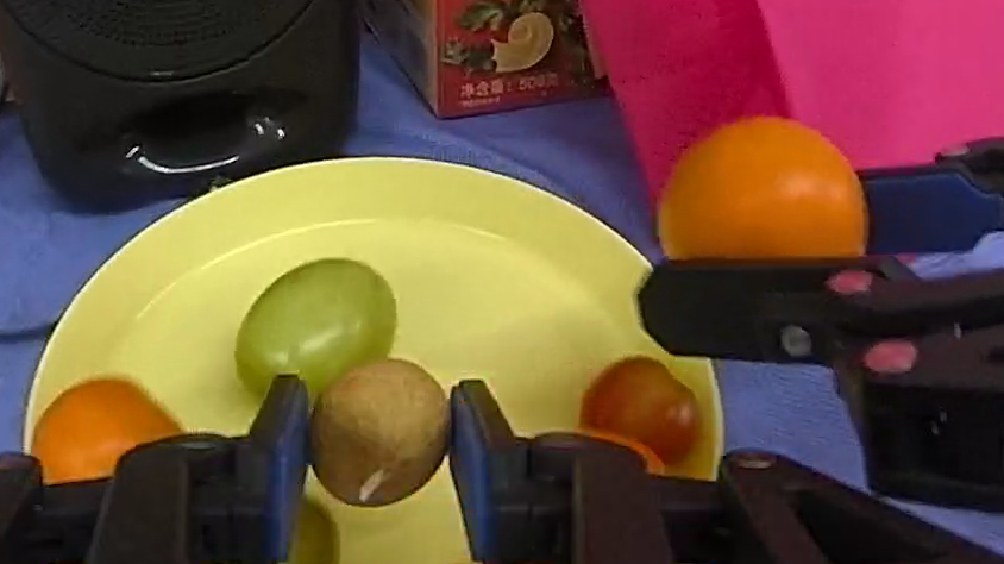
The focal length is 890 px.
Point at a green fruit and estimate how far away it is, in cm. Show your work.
Position in the image: (317, 325)
Edges: (237, 370), (389, 285)
Apparent span = sqrt((389 - 237)^2 + (370 - 285)^2) = 174 px
True span: about 4.6 cm
Distance = focal length * true span / apparent span = 890 * 4.6 / 174 = 23.5 cm
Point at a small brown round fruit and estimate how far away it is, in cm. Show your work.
Position in the image: (378, 432)
Edges: (380, 358), (380, 506)
Apparent span = 506 - 358 = 148 px
True span: about 2.4 cm
Distance = focal length * true span / apparent span = 890 * 2.4 / 148 = 14.4 cm
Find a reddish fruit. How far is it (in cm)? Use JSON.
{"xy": [640, 408], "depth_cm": 20.8}
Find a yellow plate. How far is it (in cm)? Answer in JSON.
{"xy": [227, 233], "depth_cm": 28.1}
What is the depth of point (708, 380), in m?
0.22
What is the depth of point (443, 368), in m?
0.25
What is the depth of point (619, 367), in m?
0.22
